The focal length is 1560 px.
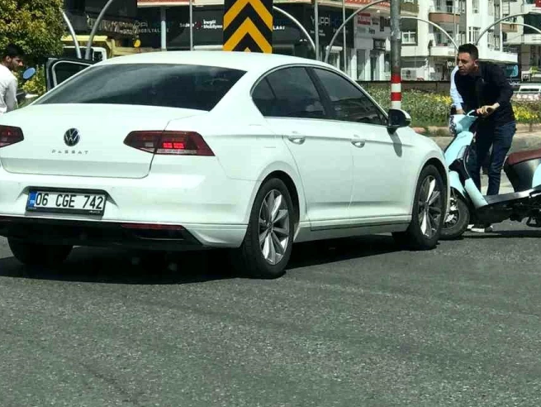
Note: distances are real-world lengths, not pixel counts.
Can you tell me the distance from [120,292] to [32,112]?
1.49 meters

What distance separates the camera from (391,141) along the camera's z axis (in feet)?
39.6

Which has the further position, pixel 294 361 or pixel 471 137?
pixel 471 137

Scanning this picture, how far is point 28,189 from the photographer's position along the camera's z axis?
10.0 meters

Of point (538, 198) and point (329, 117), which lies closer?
point (329, 117)

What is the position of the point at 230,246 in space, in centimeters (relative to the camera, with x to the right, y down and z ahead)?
(-25, 28, 996)

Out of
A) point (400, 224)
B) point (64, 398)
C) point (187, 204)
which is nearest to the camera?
point (64, 398)

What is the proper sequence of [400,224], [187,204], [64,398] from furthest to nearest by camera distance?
[400,224] → [187,204] → [64,398]

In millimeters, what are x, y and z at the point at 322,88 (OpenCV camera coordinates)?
(380, -841, 11374)

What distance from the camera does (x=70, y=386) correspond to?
6494 mm

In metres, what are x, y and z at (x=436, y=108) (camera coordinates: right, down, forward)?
(3.80, -2.17, 35.64)

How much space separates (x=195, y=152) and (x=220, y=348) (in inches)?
96.1

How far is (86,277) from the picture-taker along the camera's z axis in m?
10.3

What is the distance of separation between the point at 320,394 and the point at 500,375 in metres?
0.92

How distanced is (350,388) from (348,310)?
7.47ft

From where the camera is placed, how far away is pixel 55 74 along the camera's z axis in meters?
16.7

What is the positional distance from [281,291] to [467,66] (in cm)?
549

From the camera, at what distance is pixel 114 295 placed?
9.34 m

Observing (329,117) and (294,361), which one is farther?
(329,117)

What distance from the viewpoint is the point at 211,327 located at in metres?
8.13

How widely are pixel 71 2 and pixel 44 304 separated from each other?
20.4 meters

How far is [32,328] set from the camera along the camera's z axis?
26.2 ft

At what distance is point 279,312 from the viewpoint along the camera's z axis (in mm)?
8708
